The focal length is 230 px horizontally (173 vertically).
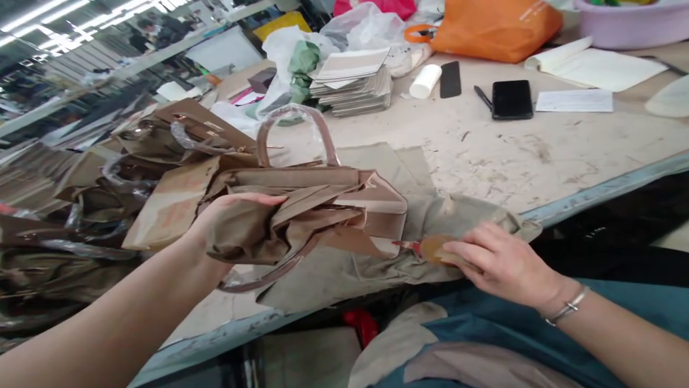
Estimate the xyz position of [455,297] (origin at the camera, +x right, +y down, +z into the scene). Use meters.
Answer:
(0.221, 0.270, 0.436)

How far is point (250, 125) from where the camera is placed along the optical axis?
89.1 centimetres

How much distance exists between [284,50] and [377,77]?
257 millimetres

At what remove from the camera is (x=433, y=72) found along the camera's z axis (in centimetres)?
56.8

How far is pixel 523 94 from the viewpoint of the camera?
0.422 meters

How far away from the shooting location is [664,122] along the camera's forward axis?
27.6 cm

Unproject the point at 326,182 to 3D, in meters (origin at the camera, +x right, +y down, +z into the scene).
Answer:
(-0.018, -0.019, 0.277)

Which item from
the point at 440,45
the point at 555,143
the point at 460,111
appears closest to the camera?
the point at 555,143

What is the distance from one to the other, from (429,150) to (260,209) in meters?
0.378

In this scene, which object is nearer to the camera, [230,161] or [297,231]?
[297,231]

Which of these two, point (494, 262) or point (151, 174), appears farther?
point (151, 174)

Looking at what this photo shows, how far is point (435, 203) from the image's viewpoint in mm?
390

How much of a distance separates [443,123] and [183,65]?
573.7 centimetres

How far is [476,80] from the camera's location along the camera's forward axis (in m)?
0.519

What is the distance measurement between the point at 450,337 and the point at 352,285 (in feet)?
0.633

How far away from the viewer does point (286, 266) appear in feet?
0.833

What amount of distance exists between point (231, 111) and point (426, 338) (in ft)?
3.521

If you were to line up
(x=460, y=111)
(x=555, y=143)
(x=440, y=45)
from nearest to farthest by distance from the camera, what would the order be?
(x=555, y=143), (x=460, y=111), (x=440, y=45)

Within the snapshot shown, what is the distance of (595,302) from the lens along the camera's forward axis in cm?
19.1

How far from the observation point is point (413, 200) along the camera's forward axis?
413 mm

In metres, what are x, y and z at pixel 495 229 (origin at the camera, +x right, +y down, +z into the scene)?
(0.171, 0.054, 0.235)

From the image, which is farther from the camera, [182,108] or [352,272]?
[182,108]

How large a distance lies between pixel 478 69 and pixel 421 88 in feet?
0.595
